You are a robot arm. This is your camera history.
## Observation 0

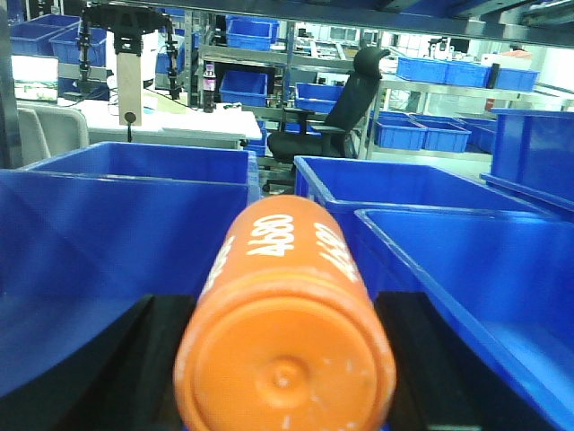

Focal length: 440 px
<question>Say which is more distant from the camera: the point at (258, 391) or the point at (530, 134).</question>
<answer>Measured from the camera, the farther of the point at (258, 391) and the point at (530, 134) is the point at (530, 134).</answer>
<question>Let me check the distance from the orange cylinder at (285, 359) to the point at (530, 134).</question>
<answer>In the real scene, the orange cylinder at (285, 359) and the point at (530, 134) are separated by 955 millimeters, point to point.</answer>
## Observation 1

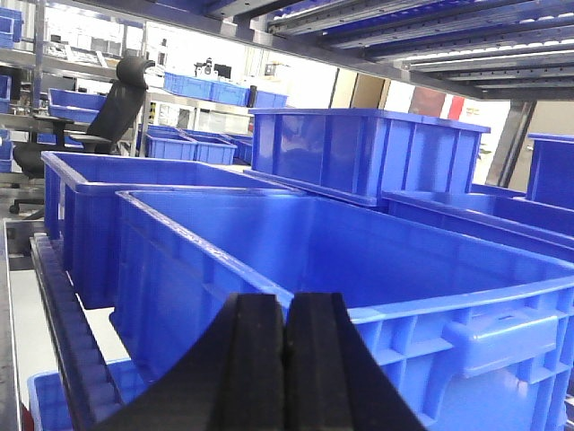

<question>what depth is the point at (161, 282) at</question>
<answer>The camera sees the point at (161, 282) at a depth of 413 millimeters.</answer>
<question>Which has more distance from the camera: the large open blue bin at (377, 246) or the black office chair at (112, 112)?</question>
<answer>For the black office chair at (112, 112) versus the large open blue bin at (377, 246), the deeper object is the black office chair.</answer>
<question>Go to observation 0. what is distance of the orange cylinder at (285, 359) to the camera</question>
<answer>Judging by eye, the orange cylinder at (285, 359) is 92 millimeters from the camera.</answer>
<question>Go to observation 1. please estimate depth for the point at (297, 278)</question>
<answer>From the lens, the point at (297, 278) is about 720 millimeters away.</answer>
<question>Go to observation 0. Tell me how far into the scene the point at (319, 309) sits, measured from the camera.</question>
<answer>The depth at the point at (319, 309) is 92 millimeters.</answer>
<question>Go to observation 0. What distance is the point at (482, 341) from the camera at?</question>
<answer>The camera sees the point at (482, 341) at a depth of 283 millimeters.</answer>
